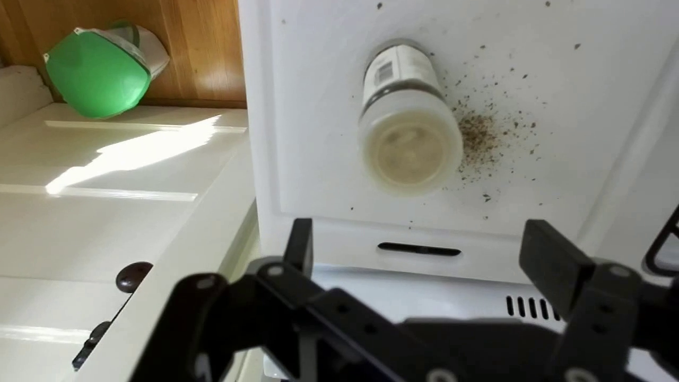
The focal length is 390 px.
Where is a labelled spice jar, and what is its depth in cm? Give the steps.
Pixel: (409, 130)
Edge pixels: (358, 136), (445, 102)
Span in pixels = sqrt((445 - 358)^2 + (136 - 102)^2) = 93 px
True span ≈ 3.9 cm
Depth = focal length * true span / span in pixels = 390 * 3.9 / 93 = 16.4 cm
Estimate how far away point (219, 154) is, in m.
1.075
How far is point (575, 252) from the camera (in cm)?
12.7
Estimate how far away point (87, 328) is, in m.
0.594
